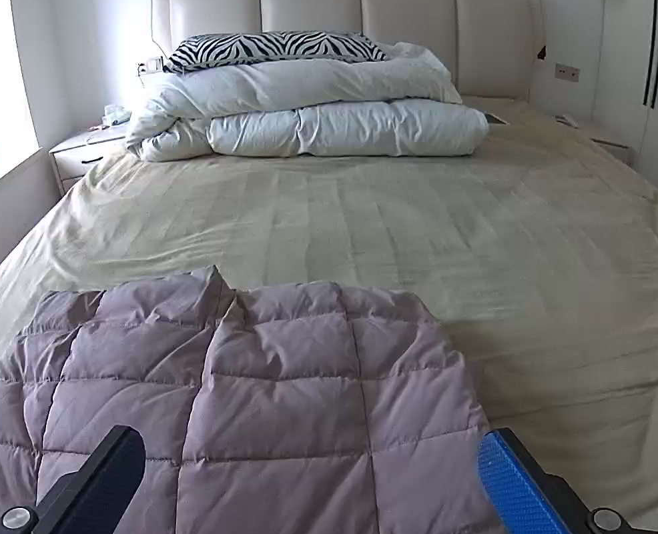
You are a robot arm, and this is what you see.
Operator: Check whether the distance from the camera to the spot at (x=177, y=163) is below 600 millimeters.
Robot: no
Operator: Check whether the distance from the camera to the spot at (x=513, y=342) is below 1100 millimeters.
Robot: yes
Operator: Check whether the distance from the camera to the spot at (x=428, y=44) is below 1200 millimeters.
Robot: no
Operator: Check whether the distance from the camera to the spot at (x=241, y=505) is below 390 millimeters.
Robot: yes
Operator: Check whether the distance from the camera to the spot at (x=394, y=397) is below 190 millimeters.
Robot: no
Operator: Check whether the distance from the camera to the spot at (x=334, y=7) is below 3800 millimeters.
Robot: yes
